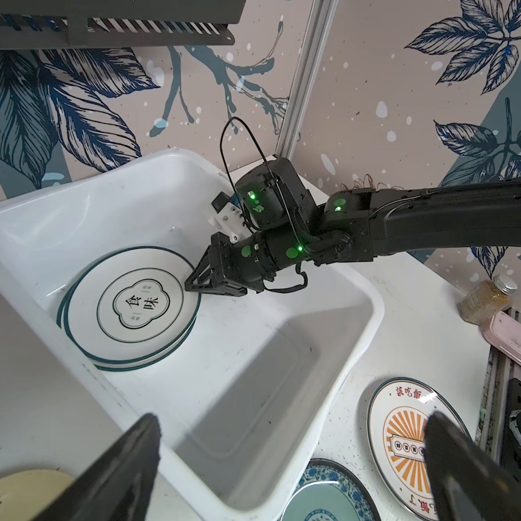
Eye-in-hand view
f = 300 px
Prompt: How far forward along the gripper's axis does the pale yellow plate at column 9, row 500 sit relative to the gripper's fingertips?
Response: 10.4 cm

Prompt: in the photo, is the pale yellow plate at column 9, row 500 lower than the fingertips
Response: yes

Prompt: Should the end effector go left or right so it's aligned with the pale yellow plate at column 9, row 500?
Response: left

